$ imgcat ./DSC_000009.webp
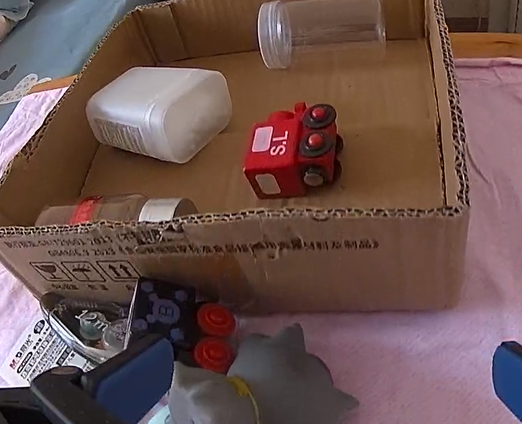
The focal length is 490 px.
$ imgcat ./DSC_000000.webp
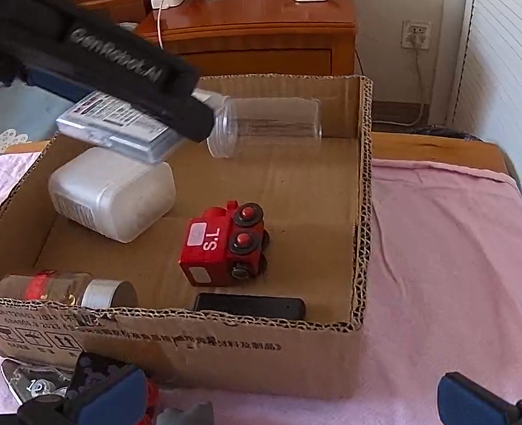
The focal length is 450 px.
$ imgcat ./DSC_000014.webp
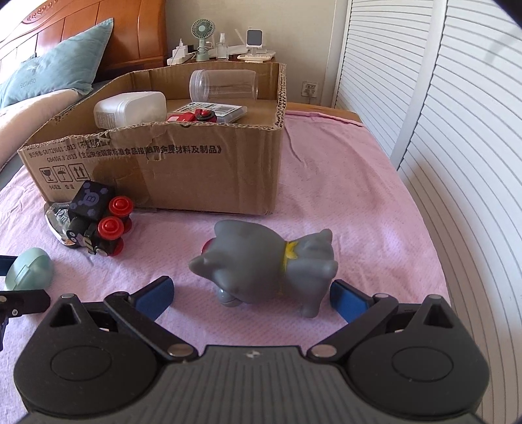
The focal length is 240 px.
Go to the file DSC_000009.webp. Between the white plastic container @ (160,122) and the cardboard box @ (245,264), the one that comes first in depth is the cardboard box.
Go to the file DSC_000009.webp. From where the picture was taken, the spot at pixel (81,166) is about 34 cm away.
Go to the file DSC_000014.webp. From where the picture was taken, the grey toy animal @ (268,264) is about 12 cm away.
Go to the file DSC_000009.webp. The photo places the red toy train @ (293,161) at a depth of 26 cm.
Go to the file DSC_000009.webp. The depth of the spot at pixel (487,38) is 38 cm.
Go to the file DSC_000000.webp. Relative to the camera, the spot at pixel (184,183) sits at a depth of 37 cm.
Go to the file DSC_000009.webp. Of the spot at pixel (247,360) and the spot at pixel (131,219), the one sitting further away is the spot at pixel (131,219).
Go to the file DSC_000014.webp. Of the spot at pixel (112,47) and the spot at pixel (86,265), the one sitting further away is the spot at pixel (112,47).
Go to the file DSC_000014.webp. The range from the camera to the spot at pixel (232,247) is 12 cm.
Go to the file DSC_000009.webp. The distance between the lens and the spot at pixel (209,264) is 22 cm.
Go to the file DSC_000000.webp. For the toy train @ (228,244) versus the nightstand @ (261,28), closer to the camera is the toy train.
